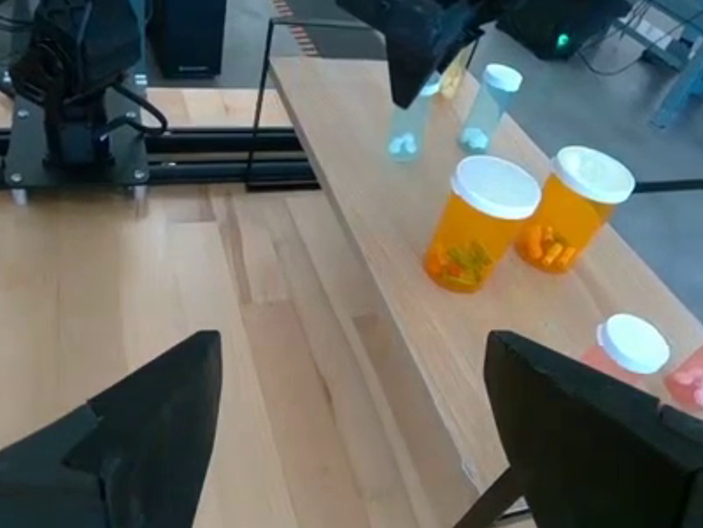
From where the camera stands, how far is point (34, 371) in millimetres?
382

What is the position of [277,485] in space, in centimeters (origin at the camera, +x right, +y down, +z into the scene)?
(-5.0, 14.6, 37.1)

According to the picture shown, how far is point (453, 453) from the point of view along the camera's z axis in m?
0.259

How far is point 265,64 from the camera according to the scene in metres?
0.490

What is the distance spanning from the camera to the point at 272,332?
460 millimetres

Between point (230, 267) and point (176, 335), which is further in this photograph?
point (230, 267)

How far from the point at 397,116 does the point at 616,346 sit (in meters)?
0.218

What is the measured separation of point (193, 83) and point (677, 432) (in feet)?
8.114

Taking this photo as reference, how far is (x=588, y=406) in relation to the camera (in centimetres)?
7.9

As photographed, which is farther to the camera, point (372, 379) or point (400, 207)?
point (372, 379)

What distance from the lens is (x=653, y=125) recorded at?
3126 millimetres

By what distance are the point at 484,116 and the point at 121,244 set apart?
32.5 cm

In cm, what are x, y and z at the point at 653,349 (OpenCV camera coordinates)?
(12.6, 3.6, 24.6)

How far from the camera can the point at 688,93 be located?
3.163 meters

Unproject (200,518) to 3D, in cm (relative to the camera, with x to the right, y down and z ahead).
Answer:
(-9.4, 15.8, 34.3)

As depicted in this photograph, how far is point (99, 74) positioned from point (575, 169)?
14.82 inches

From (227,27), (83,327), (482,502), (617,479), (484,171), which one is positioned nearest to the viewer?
(617,479)

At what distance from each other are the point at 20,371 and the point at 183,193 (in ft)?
0.782

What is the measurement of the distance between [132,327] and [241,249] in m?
0.129

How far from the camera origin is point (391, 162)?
414 mm

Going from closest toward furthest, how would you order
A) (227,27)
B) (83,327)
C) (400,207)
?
(400,207)
(83,327)
(227,27)

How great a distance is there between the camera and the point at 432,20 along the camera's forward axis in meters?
0.260
